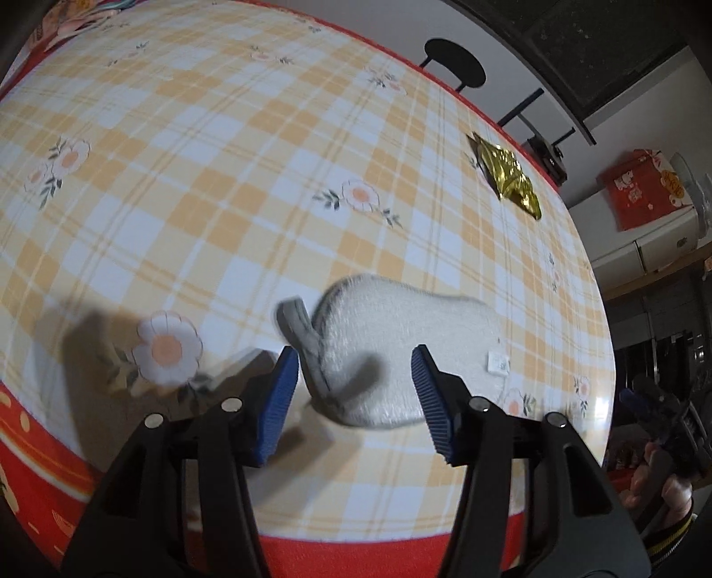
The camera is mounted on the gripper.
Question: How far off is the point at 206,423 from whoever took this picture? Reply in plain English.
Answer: It's 0.064 m away.

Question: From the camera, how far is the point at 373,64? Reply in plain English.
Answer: I'd estimate 0.295 m.

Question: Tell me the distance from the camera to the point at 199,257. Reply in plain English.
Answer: Maybe 0.128 m.

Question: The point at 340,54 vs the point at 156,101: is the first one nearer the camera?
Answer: nope

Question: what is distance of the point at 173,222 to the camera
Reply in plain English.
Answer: Roughly 0.126 m.

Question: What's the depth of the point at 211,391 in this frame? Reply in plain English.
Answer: Roughly 0.111 m from the viewpoint.

